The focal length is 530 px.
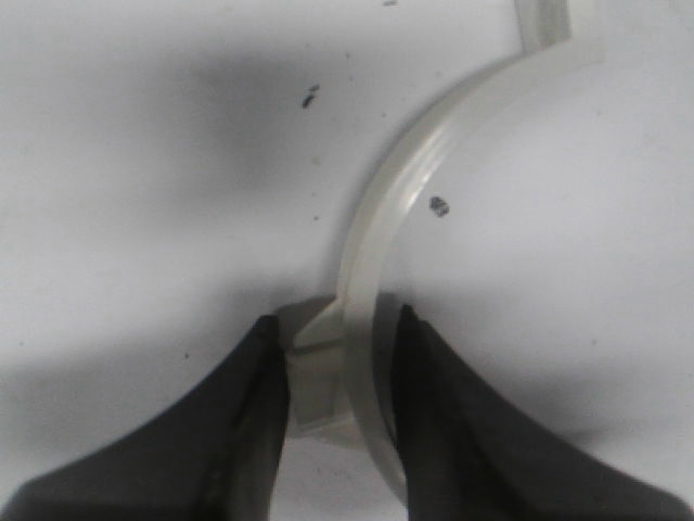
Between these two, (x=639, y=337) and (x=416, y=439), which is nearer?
(x=416, y=439)

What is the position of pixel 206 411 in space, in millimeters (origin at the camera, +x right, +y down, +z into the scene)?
(-21, 26, 79)

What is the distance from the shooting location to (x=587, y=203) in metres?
0.127

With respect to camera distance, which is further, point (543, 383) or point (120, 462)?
point (543, 383)

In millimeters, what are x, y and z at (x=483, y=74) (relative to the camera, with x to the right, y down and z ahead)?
(29, -35, 115)

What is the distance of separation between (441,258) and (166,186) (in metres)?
0.064

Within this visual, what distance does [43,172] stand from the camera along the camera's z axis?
0.113m

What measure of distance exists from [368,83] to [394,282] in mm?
46

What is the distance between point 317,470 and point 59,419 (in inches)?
2.39

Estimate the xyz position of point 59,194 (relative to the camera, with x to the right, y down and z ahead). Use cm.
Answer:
(-6.2, -0.9, 11.4)

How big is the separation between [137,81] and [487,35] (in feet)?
0.250

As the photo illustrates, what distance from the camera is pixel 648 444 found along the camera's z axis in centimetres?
13.9

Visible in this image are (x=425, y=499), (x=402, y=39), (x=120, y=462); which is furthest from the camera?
(x=402, y=39)

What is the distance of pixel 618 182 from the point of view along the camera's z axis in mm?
127

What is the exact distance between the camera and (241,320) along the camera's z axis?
12.3 cm

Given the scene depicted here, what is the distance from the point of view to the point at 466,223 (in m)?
0.125

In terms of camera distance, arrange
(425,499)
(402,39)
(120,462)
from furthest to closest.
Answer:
(402,39) → (425,499) → (120,462)

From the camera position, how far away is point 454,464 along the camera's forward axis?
8.0cm

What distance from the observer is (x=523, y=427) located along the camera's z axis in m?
0.079

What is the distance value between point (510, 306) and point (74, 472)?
0.098 m

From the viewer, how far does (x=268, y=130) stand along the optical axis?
0.117 meters

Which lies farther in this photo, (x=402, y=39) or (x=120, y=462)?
(x=402, y=39)

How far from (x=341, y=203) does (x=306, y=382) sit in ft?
0.134
